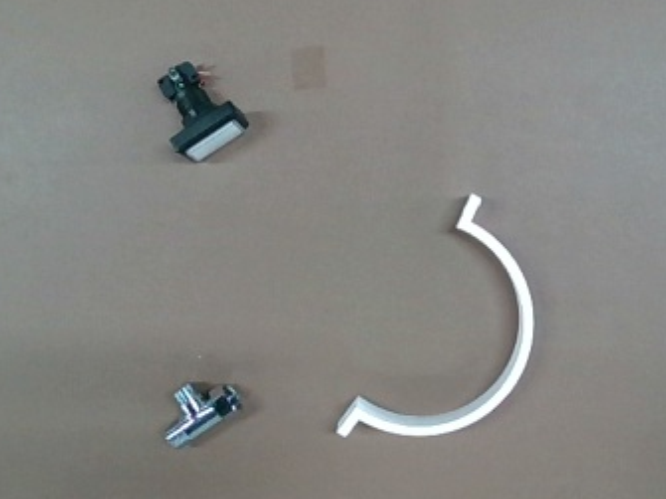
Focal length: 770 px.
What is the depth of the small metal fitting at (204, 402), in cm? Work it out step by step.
Real span ≈ 5.1 cm
Opposite edges: (171, 425), (229, 385)
Span in pixels = √((229 − 171)² + (425 − 385)²) = 70 px
Depth = focal length × real span ÷ span in pixels = 770 × 5.1 ÷ 70 = 56.1 cm
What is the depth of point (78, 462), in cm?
57.9
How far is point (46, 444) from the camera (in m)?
0.58
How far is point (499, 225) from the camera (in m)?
0.55
